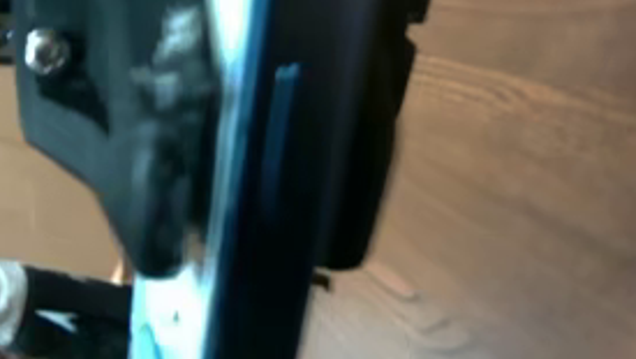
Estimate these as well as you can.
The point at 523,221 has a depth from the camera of 47.8 centimetres.
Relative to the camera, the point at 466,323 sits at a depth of 50.6 centimetres.
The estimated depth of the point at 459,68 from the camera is 56.5 centimetres.
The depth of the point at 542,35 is 49.3 centimetres.
